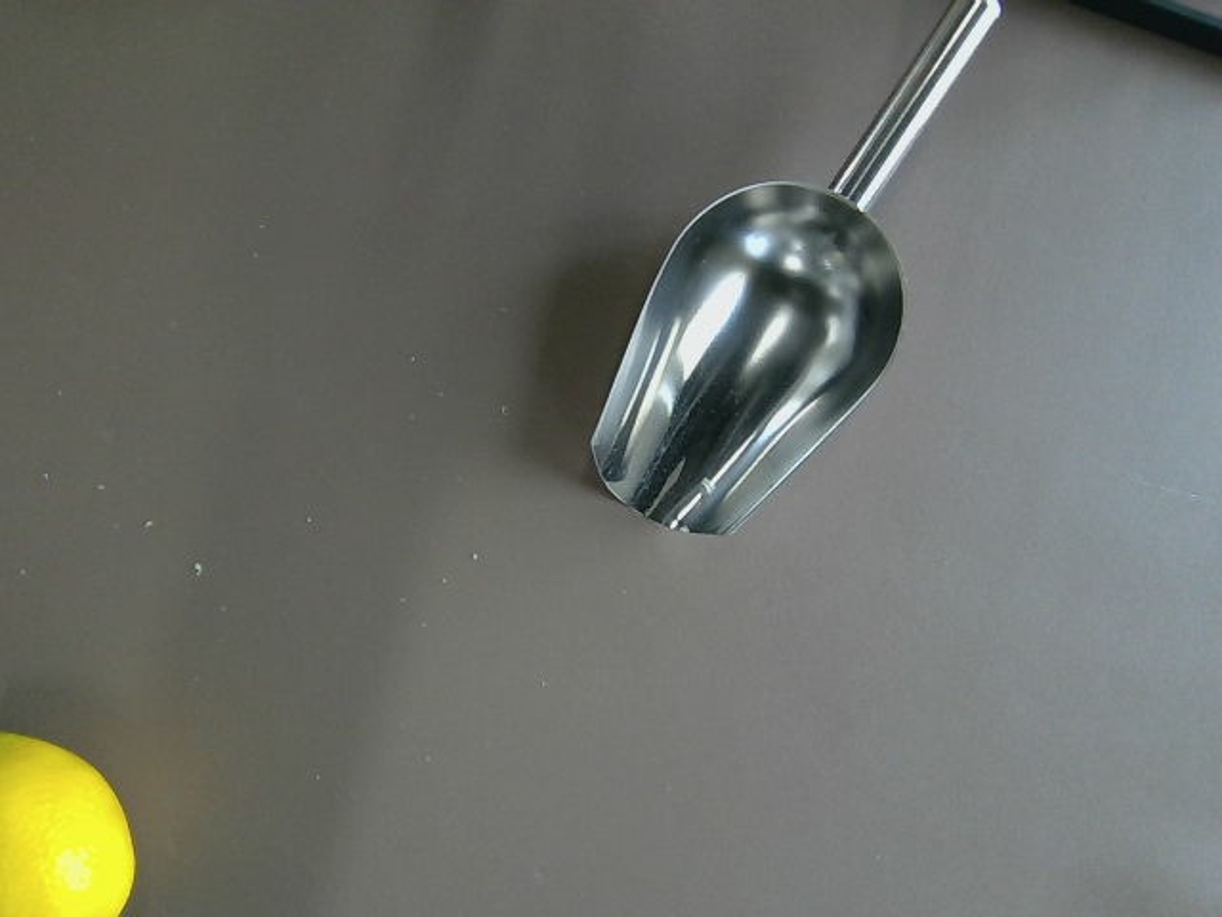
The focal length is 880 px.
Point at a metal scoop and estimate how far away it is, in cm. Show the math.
Pixel: (766, 333)
Endpoints: (708, 208), (902, 294)
Size in the image = √((902 − 708)² + (294 − 208)²) = 212 px
True size ≈ 8.2 cm
Depth = focal length × true size / size in the image = 880 × 8.2 / 212 = 34.0 cm
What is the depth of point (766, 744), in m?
0.38
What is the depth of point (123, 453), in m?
0.36
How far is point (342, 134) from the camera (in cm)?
37.0
